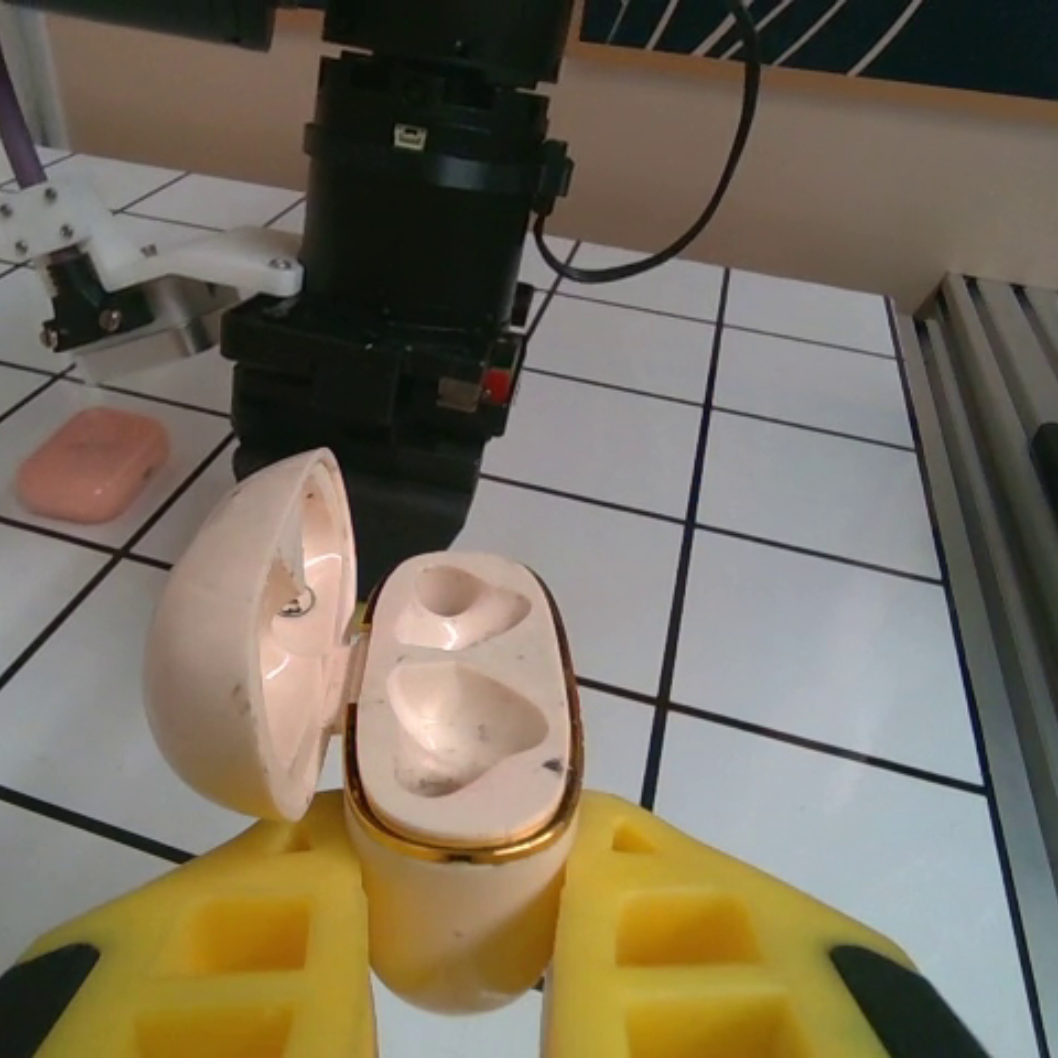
[request] Determine the physical width of the pink case seen at 98,461. Measure in inches. Reply in plain English.
[reply] Just about 2.2 inches.
[request] Where along the depth axis is the lid seen at 245,655, counting from the camera in inches? Reply in plain English.
[reply] The depth is 2.9 inches.
[request] How much does the lid seen at 245,655 measure along its longest side in inches? Reply in plain English.
[reply] It's 1.3 inches long.
[request] The pale beige pebble-shaped charging case seen at 446,688 or the pink case seen at 98,461, farther from camera? Reply in plain English.
[reply] The pink case, by depth.
